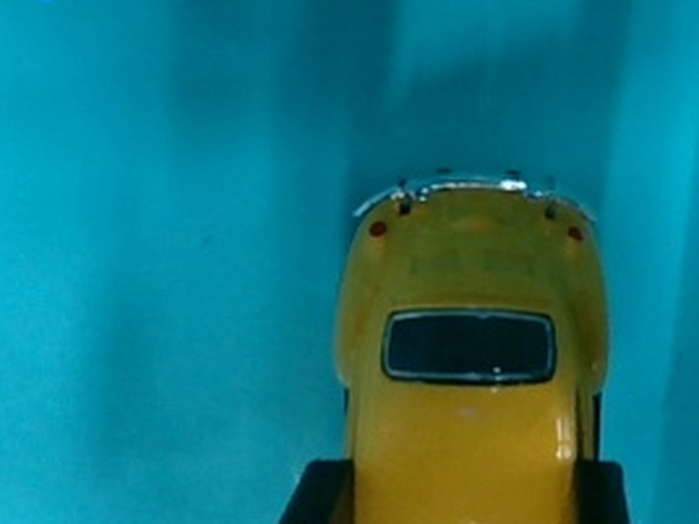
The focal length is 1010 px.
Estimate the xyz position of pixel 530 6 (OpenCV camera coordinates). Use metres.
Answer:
(0.033, -0.047, 0.180)

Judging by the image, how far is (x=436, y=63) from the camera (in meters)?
0.18

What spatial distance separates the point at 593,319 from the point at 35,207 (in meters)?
0.09

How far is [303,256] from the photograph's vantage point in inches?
7.47

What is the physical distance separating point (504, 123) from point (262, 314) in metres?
0.06

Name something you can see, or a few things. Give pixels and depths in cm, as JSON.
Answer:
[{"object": "yellow beetle car", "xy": [465, 387], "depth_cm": 14.8}]

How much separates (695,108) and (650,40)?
1.8cm

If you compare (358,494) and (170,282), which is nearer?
(358,494)

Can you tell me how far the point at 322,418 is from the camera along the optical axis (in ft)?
0.66

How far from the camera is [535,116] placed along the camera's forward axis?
0.614ft

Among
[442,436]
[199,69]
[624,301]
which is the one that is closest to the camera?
[442,436]

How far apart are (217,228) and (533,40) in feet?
0.22

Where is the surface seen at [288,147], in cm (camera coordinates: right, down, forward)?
(-1.0, -2.1, 18.3)

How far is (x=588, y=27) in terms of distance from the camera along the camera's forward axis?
0.18 meters

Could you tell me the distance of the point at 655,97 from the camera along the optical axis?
0.626 ft

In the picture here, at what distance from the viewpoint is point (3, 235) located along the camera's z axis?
177 mm

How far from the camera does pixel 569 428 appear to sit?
0.15 meters
